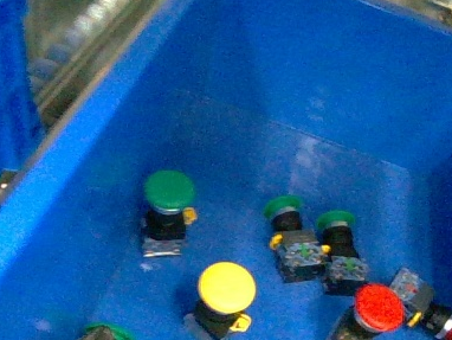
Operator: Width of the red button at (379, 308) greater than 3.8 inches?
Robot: no
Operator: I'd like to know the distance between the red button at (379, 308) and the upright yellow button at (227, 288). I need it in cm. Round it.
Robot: 12 centimeters
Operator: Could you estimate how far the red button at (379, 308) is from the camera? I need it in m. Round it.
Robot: 0.35 meters
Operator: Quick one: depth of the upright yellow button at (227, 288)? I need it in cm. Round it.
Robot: 32 centimeters
